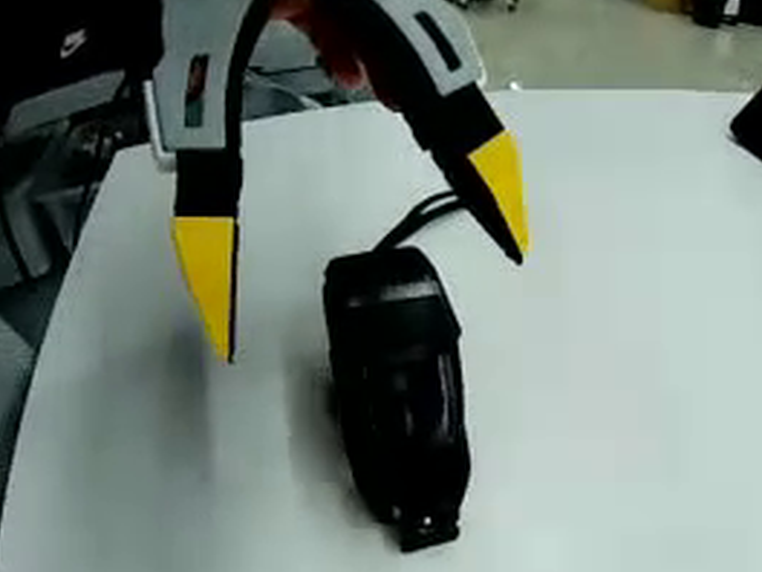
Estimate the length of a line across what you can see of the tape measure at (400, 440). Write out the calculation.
Real size ~ 11.5 cm
Endpoints: (385, 245), (409, 547)
Size in the image = sqrt((409 - 385)**2 + (547 - 245)**2) = 303 px
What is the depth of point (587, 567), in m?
0.226
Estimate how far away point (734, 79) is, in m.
2.912
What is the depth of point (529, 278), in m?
0.352
